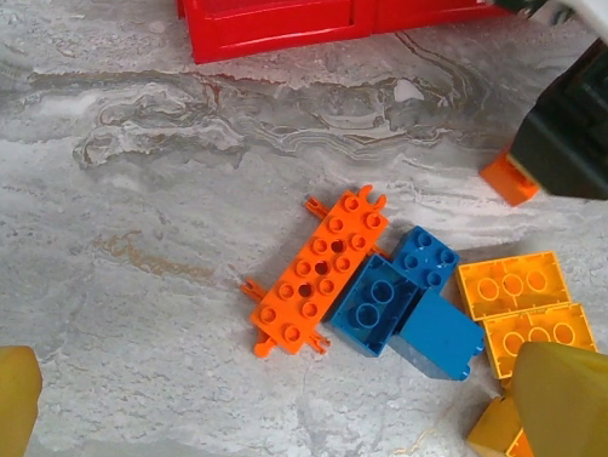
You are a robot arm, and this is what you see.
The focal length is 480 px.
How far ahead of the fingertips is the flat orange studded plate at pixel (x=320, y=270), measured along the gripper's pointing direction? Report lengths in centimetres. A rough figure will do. 16 centimetres.
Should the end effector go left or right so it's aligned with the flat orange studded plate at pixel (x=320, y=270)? Right.
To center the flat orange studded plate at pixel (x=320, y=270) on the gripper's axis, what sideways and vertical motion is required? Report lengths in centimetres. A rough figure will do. 3 centimetres right, then 8 centimetres down.
